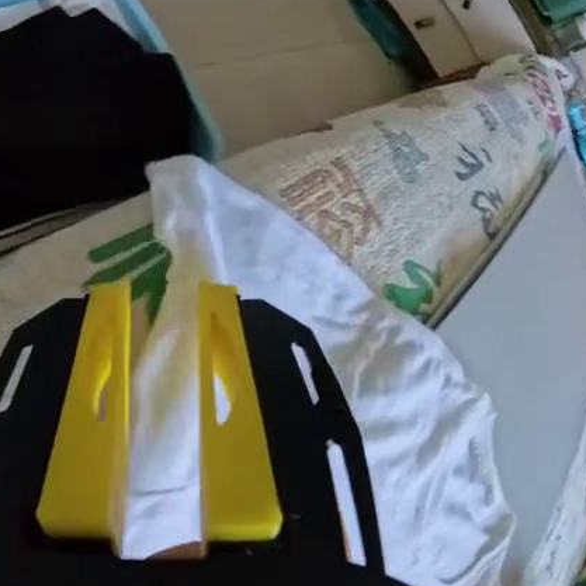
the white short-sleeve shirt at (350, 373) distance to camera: 14.3 inches
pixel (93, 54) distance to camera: 19.9 inches
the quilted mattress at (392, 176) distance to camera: 19.3 inches
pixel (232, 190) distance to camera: 13.1 inches
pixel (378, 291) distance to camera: 16.7 inches
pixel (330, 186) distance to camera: 16.4 inches
